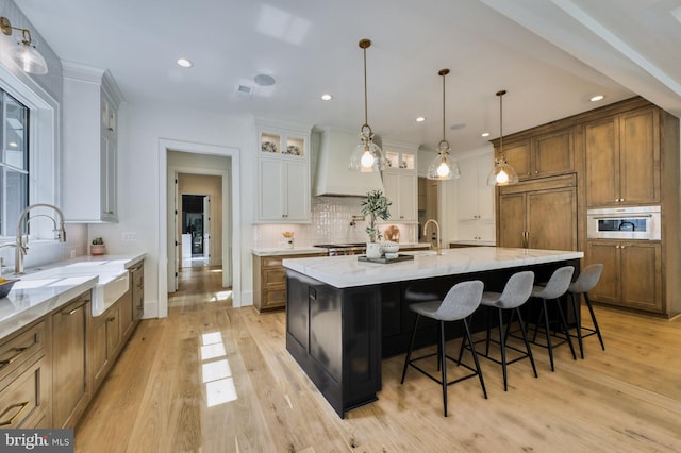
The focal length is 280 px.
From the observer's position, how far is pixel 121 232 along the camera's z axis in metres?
3.78

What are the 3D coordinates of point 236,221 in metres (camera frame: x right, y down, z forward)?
(-1.63, -0.08, 4.46)

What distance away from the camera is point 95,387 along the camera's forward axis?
6.62 feet

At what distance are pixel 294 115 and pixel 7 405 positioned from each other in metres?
4.04

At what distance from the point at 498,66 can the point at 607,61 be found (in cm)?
93

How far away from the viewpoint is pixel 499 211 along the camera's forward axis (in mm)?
5438

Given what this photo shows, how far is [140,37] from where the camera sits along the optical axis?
2.52 m

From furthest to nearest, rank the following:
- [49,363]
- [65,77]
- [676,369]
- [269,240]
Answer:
[269,240] → [65,77] → [676,369] → [49,363]

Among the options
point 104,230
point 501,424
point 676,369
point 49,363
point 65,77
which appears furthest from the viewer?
point 104,230

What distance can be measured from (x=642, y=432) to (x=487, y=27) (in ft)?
9.56

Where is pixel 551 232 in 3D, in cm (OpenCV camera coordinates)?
(345, 10, 463)

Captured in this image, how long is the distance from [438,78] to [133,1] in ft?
9.48

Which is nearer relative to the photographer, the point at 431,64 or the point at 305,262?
the point at 305,262

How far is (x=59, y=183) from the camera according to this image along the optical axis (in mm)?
2818

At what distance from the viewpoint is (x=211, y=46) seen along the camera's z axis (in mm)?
2637

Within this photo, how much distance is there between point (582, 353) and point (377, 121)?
3.87 meters

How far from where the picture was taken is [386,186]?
18.4 ft

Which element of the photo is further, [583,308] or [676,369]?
[583,308]

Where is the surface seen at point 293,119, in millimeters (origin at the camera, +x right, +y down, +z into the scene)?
(-749, -1691, 4480)

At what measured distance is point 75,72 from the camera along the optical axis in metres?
2.91

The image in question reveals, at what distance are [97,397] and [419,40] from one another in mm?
3876

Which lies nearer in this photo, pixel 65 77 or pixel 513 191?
pixel 65 77

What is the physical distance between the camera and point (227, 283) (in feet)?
19.2
